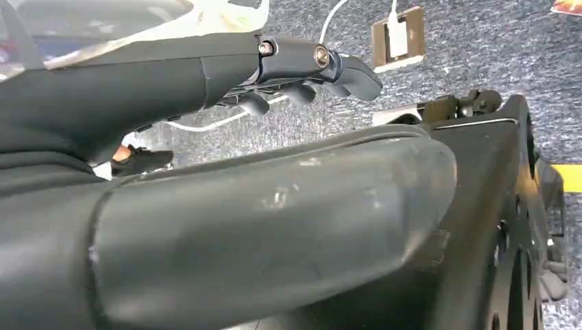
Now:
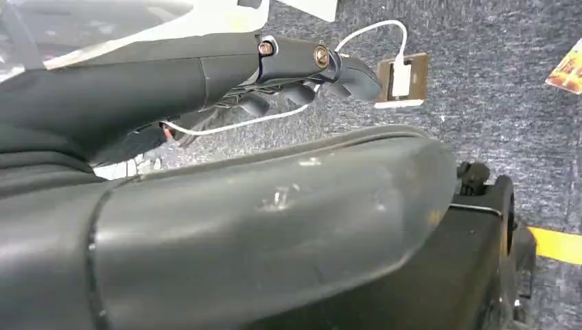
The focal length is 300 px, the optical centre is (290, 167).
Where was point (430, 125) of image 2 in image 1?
[434, 79]
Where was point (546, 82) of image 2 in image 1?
[552, 10]
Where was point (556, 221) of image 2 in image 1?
[580, 153]
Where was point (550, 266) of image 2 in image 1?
[579, 201]
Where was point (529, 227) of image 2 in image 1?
[553, 165]
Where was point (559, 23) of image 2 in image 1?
out of view
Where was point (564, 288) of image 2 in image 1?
out of view
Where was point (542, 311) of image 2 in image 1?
[578, 248]
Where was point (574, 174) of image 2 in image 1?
out of view
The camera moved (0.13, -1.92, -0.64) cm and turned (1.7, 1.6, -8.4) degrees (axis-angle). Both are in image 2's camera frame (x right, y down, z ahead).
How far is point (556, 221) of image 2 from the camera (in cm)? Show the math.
Match in image 1: (580, 153)
Lens distortion: small
With the camera's turn undone = (580, 153) rotated by (-1.7, -1.6, 8.4) degrees = (563, 203)
Disparity in y = 203 - 221 = -18 px
Pixels from centre = 203 - 167 = 36 px
Depth = (focal length * move down - pixels from centre * move ahead) / disparity = (300 * (-1.92) - 36 * (-0.64)) / (-18) = (-576 - (-23.04)) / (-18) = -552.96 / (-18) = 30.7 cm
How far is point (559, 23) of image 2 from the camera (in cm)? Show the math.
Match in image 1: out of view, so can't triangulate
Depth by eye ≈ 34.6 cm
